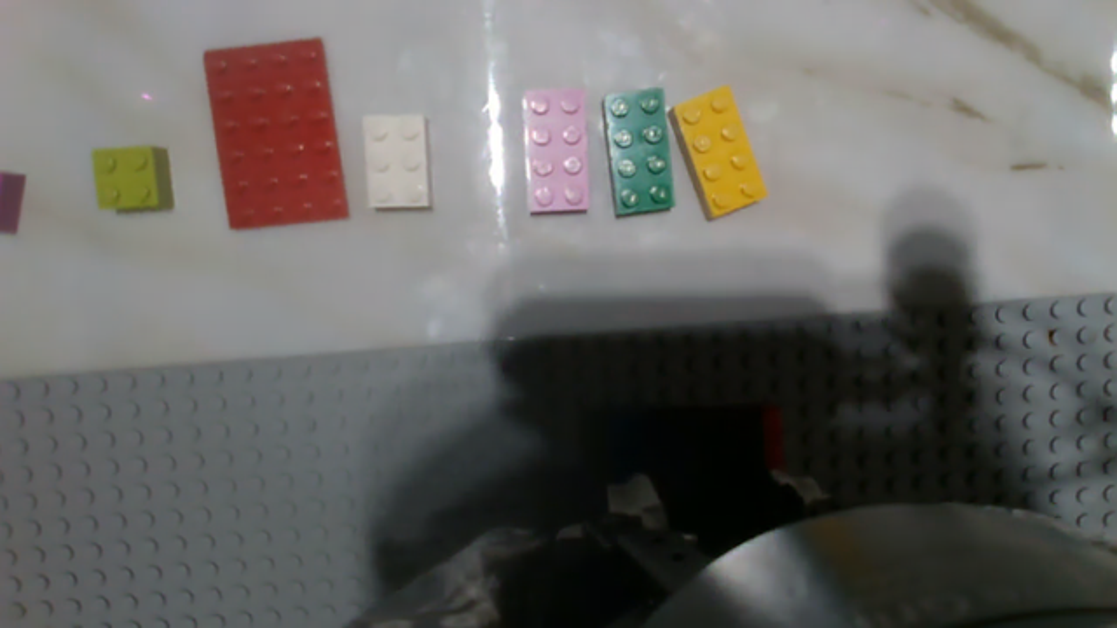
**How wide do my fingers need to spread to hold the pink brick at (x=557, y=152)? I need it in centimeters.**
roughly 1.6 centimeters

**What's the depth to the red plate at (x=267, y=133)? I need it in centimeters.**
roughly 21.6 centimeters

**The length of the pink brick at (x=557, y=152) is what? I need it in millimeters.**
roughly 32 millimeters

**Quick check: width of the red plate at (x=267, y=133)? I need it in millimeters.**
roughly 32 millimeters

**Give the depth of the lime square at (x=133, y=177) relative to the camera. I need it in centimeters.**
roughly 20.9 centimeters

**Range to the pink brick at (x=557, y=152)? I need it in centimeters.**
roughly 21.4 centimeters

